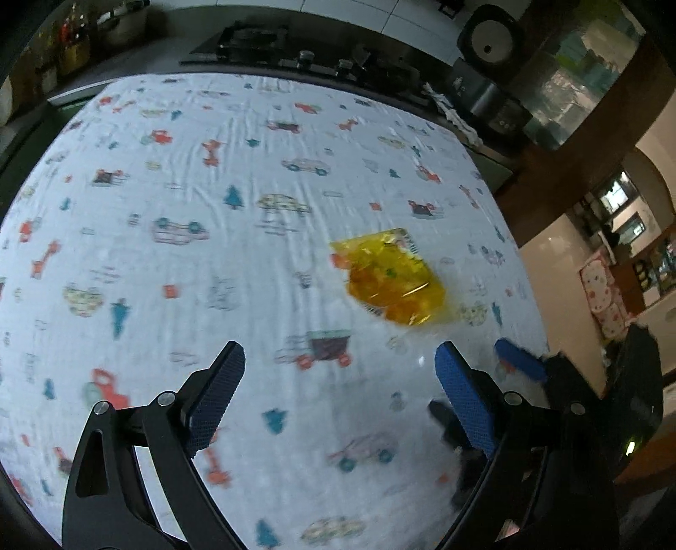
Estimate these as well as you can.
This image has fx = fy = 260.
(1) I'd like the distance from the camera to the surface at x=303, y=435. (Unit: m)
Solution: approx. 0.156 m
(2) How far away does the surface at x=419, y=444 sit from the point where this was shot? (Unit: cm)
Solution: approx. 17.6 cm
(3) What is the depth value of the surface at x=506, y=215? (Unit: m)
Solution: approx. 0.905 m
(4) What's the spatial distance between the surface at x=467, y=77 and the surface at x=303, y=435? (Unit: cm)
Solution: approx. 98.4 cm
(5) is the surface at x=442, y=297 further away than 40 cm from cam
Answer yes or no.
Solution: no
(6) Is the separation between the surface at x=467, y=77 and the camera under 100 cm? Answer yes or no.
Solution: yes
